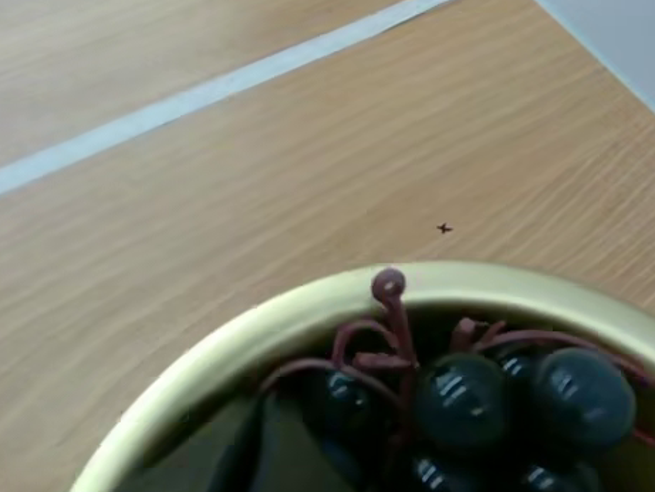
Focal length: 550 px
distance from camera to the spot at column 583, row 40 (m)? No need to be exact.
0.26 m

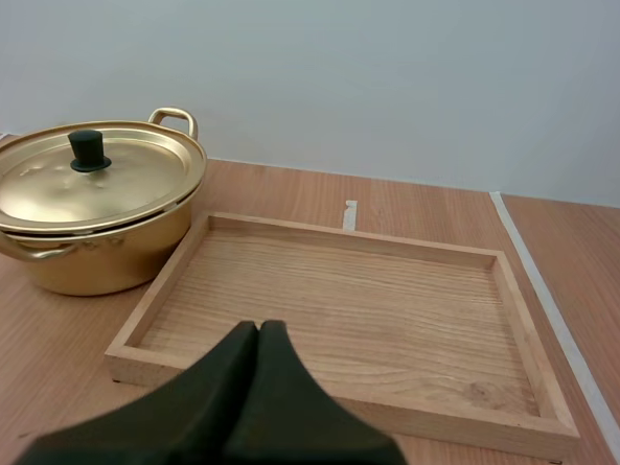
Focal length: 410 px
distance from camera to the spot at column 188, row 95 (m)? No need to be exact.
0.45 m

